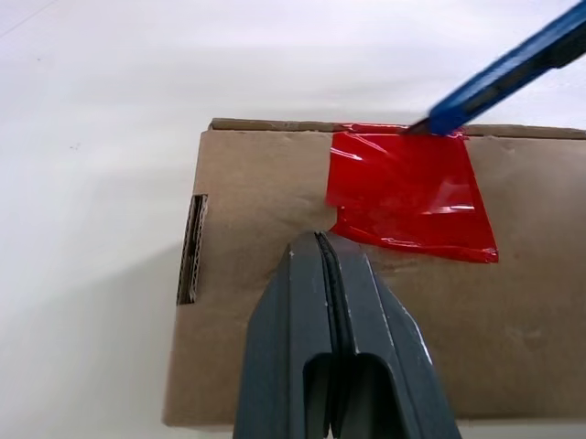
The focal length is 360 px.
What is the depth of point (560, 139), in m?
0.131
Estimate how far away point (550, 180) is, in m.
0.123
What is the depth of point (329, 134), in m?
0.126
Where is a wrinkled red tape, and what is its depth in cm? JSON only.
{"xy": [404, 192], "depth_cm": 11.7}
